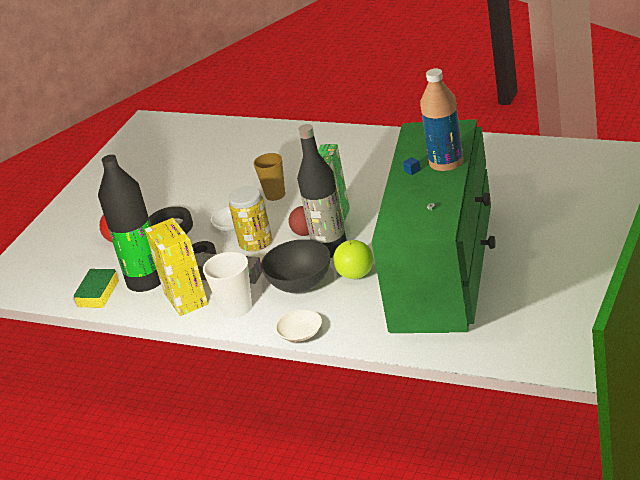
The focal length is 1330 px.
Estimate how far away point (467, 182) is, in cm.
259.5
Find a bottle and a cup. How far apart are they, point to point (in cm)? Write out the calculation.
Bottle: pixel (441, 124), depth ≈ 256.4 cm
Cup: pixel (229, 283), depth ≈ 264.9 cm
Offset across the image ≈ 51.7 cm
Depth offset = 264.9 - 256.4 = 8.5 cm
Distance = sqrt(offset across the image^2 + depth offset^2) = sqrt(51.7^2 + 8.5^2) = 52.4 cm
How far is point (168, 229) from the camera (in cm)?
271.4
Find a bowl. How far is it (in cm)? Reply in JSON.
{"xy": [296, 265], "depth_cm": 280.5}
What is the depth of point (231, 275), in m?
2.736
